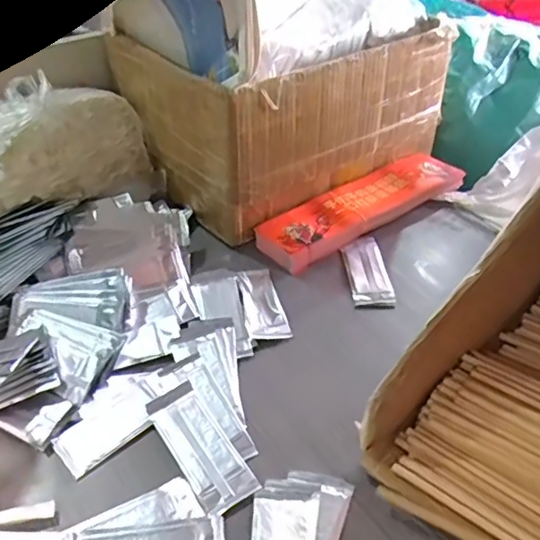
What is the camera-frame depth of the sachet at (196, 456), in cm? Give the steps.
Edges: (164, 394), (237, 504)
Actual size across the line of sight ≈ 11.9 cm
Size in the image = √((237 - 164)² + (504 - 394)²) = 132 px
Focal length ≈ 560 px
Distance = focal length × actual size / size in the image = 560 × 11.9 / 132 = 50.5 cm
